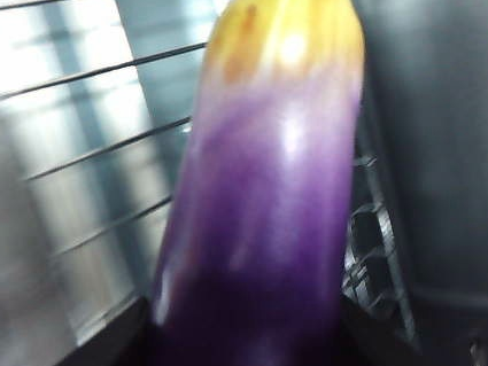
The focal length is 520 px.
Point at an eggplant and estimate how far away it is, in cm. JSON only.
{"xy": [264, 259], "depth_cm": 9.1}
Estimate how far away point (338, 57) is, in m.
0.097
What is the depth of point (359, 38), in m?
0.103
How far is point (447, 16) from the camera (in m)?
0.294
